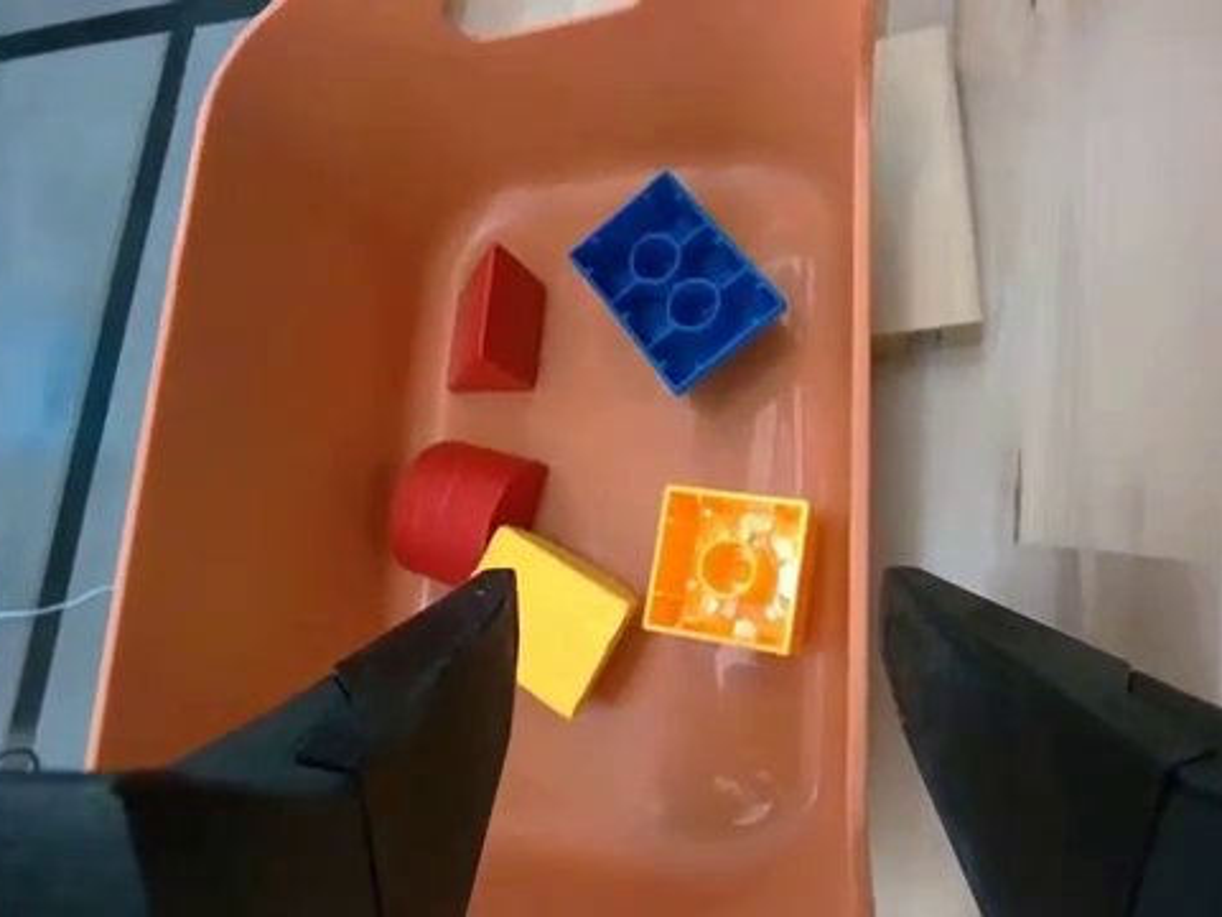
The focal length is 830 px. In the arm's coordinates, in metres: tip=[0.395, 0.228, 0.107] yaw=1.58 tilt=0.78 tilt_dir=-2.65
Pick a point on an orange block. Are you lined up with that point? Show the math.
Orange block: at (729, 566)
Where the gripper would land, going straight down: (831, 664)
Offset right in the image: about -0.016 m
Offset up in the image: about 0.019 m
Image right, in the arm's axes = (cos(yaw), sin(yaw)) = (cos(1.58), sin(1.58)) = (-0.009, 1.000)
Image up, in the arm's axes = (-sin(yaw), cos(yaw)) = (-1.000, -0.009)
Move = offset right * image right + offset up * image up = -0.016 * (-0.009, 1.000) + 0.019 * (-1.000, -0.009) = (-0.019, -0.016) m
New position = tip + move = (0.395, 0.228) + (-0.019, -0.016) = (0.376, 0.212) m
Length of the move = sqrt((-0.019)^2 + (-0.016)^2) = 0.025 m
Lined up (within 0.02 m)? 0.025 >= 0.02, so no
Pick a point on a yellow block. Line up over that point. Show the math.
Yellow block: at (558, 615)
Where the gripper would land, going straight down: (831, 664)
Offset right in the image: about -0.055 m
Offset up in the image: about 0.011 m
Image right, in the arm's axes = (cos(yaw), sin(yaw)) = (cos(1.58), sin(1.58)) = (-0.009, 1.000)
Image up, in the arm's axes = (-sin(yaw), cos(yaw)) = (-1.000, -0.009)
Move = offset right * image right + offset up * image up = -0.055 * (-0.009, 1.000) + 0.011 * (-1.000, -0.009) = (-0.011, -0.055) m
New position = tip + move = (0.395, 0.228) + (-0.011, -0.055) = (0.384, 0.173) m
Length of the move = sqrt((-0.011)^2 + (-0.055)^2) = 0.056 m
Already lined up (within 0.02 m)? 0.056 >= 0.02, so no
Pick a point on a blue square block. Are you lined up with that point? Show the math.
Blue square block: at (675, 281)
Where the gripper would land, going straight down: (831, 664)
Offset right in the image: about -0.024 m
Offset up in the image: about 0.086 m
Image right, in the arm's axes = (cos(yaw), sin(yaw)) = (cos(1.58), sin(1.58)) = (-0.009, 1.000)
Image up, in the arm's axes = (-sin(yaw), cos(yaw)) = (-1.000, -0.009)
Move = offset right * image right + offset up * image up = -0.024 * (-0.009, 1.000) + 0.086 * (-1.000, -0.009) = (-0.086, -0.025) m
New position = tip + move = (0.395, 0.228) + (-0.086, -0.025) = (0.309, 0.203) m
Length of the move = sqrt((-0.086)^2 + (-0.025)^2) = 0.090 m
Lined up (within 0.02 m)? 0.090 >= 0.02, so no
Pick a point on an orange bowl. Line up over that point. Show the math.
Orange bowl: at (283, 304)
Where the gripper would land, going straight down: (831, 664)
Offset right in the image: about -0.110 m
Offset up in the image: about 0.083 m
Image right, in the arm's axes = (cos(yaw), sin(yaw)) = (cos(1.58), sin(1.58)) = (-0.009, 1.000)
Image up, in the arm's axes = (-sin(yaw), cos(yaw)) = (-1.000, -0.009)
Move = offset right * image right + offset up * image up = -0.110 * (-0.009, 1.000) + 0.083 * (-1.000, -0.009) = (-0.082, -0.111) m
New position = tip + move = (0.395, 0.228) + (-0.082, -0.111) = (0.313, 0.117) m
Length of the move = sqrt((-0.082)^2 + (-0.111)^2) = 0.138 m
Already lined up (within 0.02 m)? 0.138 >= 0.02, so no
